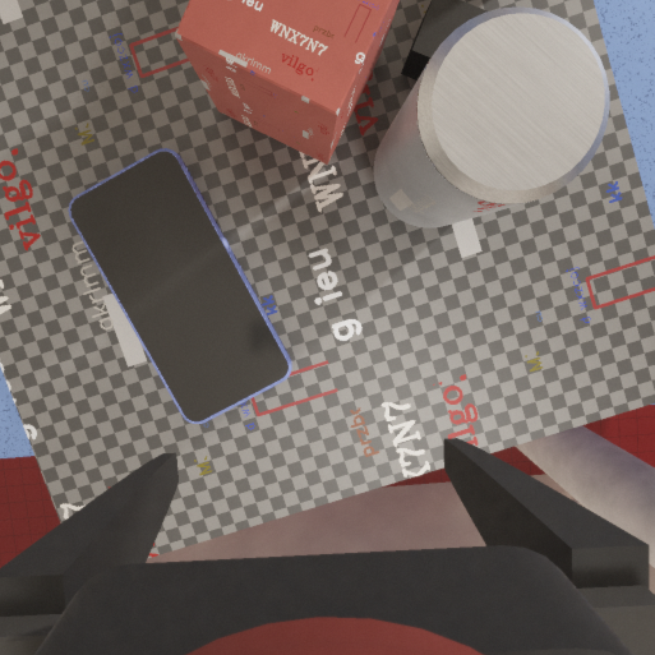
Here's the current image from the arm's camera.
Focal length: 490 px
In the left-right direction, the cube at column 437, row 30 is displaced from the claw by 6.6 centimeters to the right.
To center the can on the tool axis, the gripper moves 6.2 centimeters to the right and 11.6 centimeters up.
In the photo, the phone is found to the left of the gripper.
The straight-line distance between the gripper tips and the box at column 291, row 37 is 15.8 centimeters.
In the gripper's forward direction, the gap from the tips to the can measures 0.9 centimeters.
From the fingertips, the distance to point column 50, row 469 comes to 21.8 centimeters.
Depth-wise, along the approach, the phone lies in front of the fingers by 12.5 centimeters.
